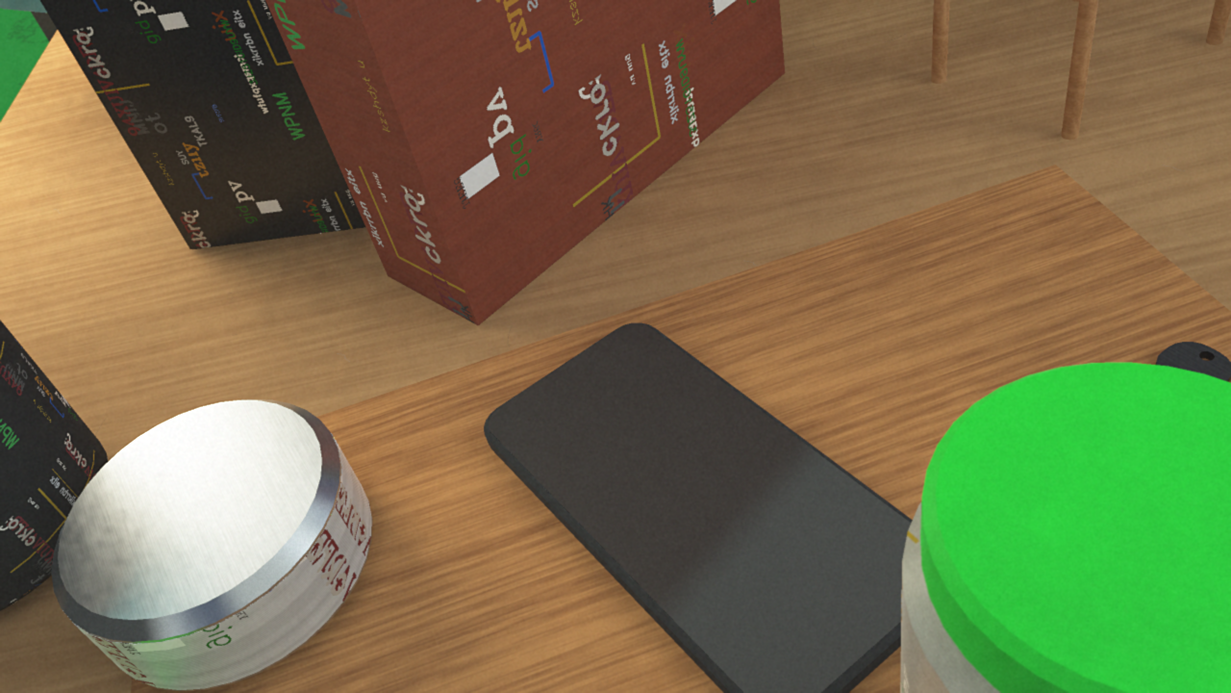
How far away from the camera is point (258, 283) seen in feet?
1.392

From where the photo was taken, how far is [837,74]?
0.457 m

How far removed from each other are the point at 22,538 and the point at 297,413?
92mm

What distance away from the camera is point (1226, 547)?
0.141 m

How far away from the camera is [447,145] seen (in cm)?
33.5

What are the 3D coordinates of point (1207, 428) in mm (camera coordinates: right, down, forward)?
(90, 13, 156)

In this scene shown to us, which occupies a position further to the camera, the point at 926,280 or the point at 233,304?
the point at 233,304

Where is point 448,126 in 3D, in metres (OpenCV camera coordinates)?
(-0.054, -0.072, 0.332)

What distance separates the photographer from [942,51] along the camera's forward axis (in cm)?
42.6

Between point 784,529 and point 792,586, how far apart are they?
1.8cm

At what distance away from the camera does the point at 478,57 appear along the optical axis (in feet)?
1.085

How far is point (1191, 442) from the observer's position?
155mm

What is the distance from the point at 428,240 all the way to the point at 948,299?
18.0 centimetres

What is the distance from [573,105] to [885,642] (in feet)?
0.710

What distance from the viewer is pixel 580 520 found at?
0.295m

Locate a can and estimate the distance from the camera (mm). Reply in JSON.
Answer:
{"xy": [213, 545], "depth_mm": 278}

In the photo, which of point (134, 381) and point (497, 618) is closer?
point (497, 618)

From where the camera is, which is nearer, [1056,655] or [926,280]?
[1056,655]
